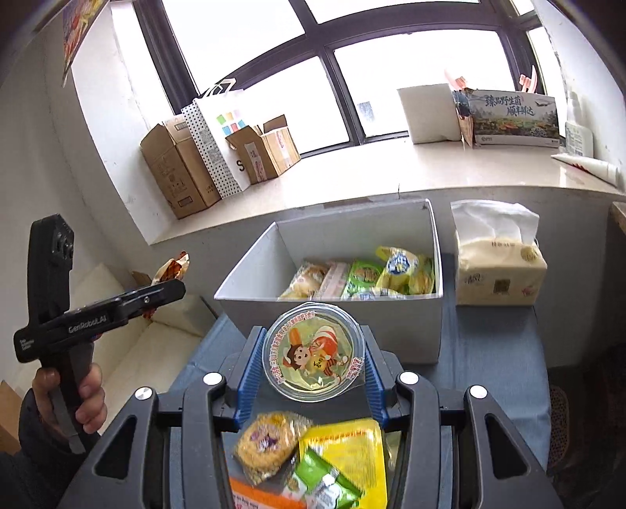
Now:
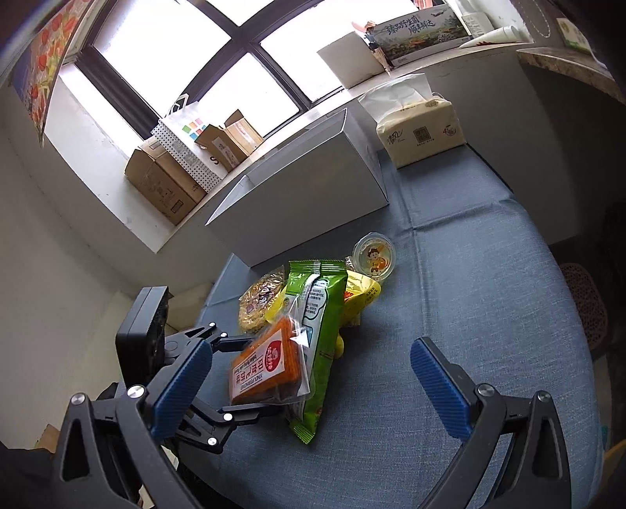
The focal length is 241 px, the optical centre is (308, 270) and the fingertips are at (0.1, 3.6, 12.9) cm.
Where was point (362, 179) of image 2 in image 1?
[428, 336]
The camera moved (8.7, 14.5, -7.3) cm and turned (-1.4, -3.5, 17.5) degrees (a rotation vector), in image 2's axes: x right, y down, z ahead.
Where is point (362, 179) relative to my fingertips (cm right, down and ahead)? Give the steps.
In image 1: (428, 336)
Lens distortion: too large to triangulate
Depth by eye ≈ 29.4 cm
Right of the camera ≈ 7.0 cm
Down from the camera ≈ -11.9 cm
Offset = (right, down, depth) − fingertips = (7.0, -11.9, 29.4) − (0.1, 3.6, 12.9) = (6.9, -15.5, 16.5) cm
Would the fingertips close on that exact spot? no
